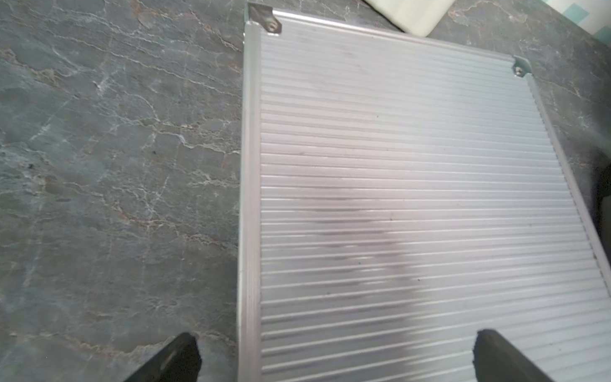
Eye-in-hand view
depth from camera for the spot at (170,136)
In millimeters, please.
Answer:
193mm from the camera.
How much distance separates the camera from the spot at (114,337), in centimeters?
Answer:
15.5cm or so.
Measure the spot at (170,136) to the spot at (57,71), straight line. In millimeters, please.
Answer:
Close to 76mm.
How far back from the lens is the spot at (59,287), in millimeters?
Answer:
Its depth is about 158mm.
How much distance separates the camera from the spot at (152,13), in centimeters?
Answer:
Depth: 21.8cm.
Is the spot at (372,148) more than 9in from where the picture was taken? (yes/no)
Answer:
No.
